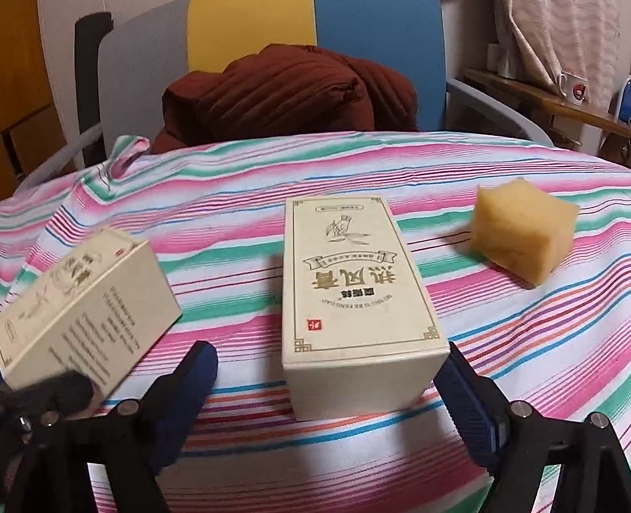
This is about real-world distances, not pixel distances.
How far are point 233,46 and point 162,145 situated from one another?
1.204ft

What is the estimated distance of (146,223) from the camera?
23.0 cm

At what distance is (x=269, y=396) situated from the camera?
0.124 metres

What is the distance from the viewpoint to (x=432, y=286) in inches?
6.67

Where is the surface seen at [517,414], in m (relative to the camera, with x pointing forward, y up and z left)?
(0.063, -0.044, -0.056)

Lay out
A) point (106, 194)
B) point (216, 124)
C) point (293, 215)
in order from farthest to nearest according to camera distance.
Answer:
1. point (216, 124)
2. point (106, 194)
3. point (293, 215)

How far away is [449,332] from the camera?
0.144 meters

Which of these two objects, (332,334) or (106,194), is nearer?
(332,334)

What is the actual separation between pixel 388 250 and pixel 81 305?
0.429ft

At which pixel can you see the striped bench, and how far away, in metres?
(575, 332), 0.130 metres

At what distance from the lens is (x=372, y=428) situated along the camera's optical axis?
0.364 ft

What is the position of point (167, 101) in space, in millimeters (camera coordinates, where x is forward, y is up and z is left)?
(563, 342, 328)

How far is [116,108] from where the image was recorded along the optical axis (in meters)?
0.765

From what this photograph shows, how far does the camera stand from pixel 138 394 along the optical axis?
0.397 ft

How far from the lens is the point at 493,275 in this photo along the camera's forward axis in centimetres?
17.1

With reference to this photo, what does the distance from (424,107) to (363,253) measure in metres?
0.833

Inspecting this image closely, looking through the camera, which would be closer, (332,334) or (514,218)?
(332,334)

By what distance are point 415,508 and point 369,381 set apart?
5.9cm
